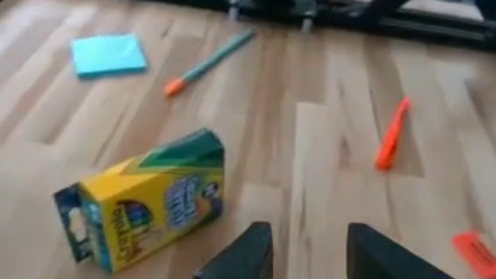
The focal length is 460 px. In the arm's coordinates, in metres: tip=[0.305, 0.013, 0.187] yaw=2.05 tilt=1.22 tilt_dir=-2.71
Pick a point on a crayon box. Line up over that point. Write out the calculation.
Crayon box: pixel (145, 196)
Going straight down, the gripper lands: below the picture
Gap right in the picture ≈ -0.083 m
Gap up in the picture ≈ 0.148 m
Picture right, in the arm's axes = (cos(yaw), sin(yaw)) = (cos(2.05), sin(2.05)) = (-0.461, 0.887)
Picture up, in the arm's axes = (-sin(yaw), cos(yaw)) = (-0.887, -0.461)
Move = gap right × picture right + gap up × picture up = -0.083 × (-0.461, 0.887) + 0.148 × (-0.887, -0.461) = (-0.093, -0.142) m
Goal = tip + move = (0.305, 0.013) + (-0.093, -0.142) = (0.212, -0.129) m
Length of the move = √((-0.093)² + (-0.142)²) = 0.170 m
Lined up before the move (within 0.02 m)? 0.170 ≥ 0.02, so no
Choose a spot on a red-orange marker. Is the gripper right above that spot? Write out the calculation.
Red-orange marker: pixel (393, 133)
Going straight down, the gripper lands: below the picture
Gap right in the picture ≈ 0.137 m
Gap up in the picture ≈ 0.325 m
Picture right, in the arm's axes = (cos(yaw), sin(yaw)) = (cos(2.05), sin(2.05)) = (-0.461, 0.887)
Picture up, in the arm's axes = (-sin(yaw), cos(yaw)) = (-0.887, -0.461)
Move = gap right × picture right + gap up × picture up = 0.137 × (-0.461, 0.887) + 0.325 × (-0.887, -0.461) = (-0.351, -0.028) m
Goal = tip + move = (0.305, 0.013) + (-0.351, -0.028) = (-0.046, -0.015) m
Length of the move = √((-0.351)² + (-0.028)²) = 0.352 m
Lined up (within 0.02 m)? 0.352 ≥ 0.02, so no
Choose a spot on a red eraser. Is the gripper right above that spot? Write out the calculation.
Red eraser: pixel (475, 254)
Going straight down, the gripper lands: below the picture
Gap right in the picture ≈ 0.182 m
Gap up in the picture ≈ 0.173 m
Picture right, in the arm's axes = (cos(yaw), sin(yaw)) = (cos(2.05), sin(2.05)) = (-0.461, 0.887)
Picture up, in the arm's axes = (-sin(yaw), cos(yaw)) = (-0.887, -0.461)
Move = gap right × picture right + gap up × picture up = 0.182 × (-0.461, 0.887) + 0.173 × (-0.887, -0.461) = (-0.237, 0.082) m
Goal = tip + move = (0.305, 0.013) + (-0.237, 0.082) = (0.068, 0.095) m
Length of the move = √((-0.237)² + 0.082²) = 0.251 m
Lined up (within 0.02 m)? 0.251 ≥ 0.02, so no
